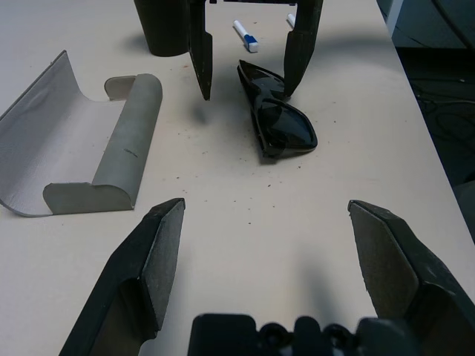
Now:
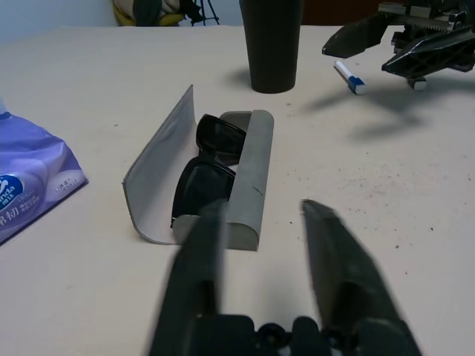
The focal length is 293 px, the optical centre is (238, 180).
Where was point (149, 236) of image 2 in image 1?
[23, 210]
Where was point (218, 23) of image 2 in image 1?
out of view
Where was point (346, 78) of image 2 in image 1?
[242, 37]
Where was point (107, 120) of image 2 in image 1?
out of view
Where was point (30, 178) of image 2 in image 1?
out of view
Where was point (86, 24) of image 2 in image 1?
out of view
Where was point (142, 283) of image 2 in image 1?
[15, 258]
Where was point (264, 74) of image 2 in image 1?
[157, 35]
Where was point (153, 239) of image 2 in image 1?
[27, 213]
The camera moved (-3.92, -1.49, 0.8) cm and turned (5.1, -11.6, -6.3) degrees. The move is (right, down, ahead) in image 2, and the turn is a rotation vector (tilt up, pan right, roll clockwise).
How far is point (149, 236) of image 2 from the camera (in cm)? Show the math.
Match in image 1: (23, 210)
Lens distortion: small
With the camera's turn undone = (23, 210) rotated by (-5.1, 11.6, 6.3) degrees = (99, 213)
Disparity in x = 99 - 149 = -50 px
Pixels from centre = 99 - 238 = -139 px
Depth = (focal length × move right - pixels from centre × move ahead) / disparity = (293 × (-3.92) - (-139) × 0.8) / (-50) = (-1148.56 - (-111.2)) / (-50) = -1037.36 / (-50) = 20.7 cm
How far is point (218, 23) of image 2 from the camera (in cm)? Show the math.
Match in image 1: out of view, so can't triangulate
Depth ≈ 215.6 cm
